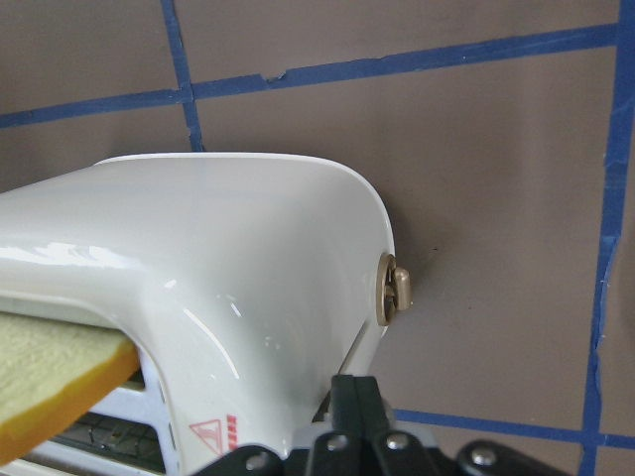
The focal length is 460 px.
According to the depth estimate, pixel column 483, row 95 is 24.1 centimeters from the camera.
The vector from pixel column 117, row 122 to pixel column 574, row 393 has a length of 35.2 centimeters.
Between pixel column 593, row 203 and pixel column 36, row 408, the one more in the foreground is pixel column 36, row 408.
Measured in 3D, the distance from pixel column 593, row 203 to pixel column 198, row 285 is 21.0 centimeters.
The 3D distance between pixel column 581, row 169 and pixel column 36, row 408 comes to 25.9 centimeters.
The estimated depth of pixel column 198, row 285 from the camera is 14.5 centimeters.
